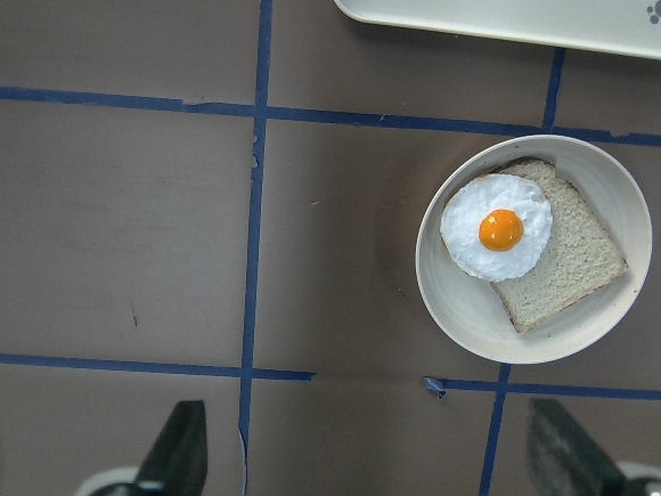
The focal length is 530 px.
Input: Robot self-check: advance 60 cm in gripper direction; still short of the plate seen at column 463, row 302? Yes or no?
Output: no
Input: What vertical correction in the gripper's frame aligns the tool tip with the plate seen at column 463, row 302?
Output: 4.6 cm down
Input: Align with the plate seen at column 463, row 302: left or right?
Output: right
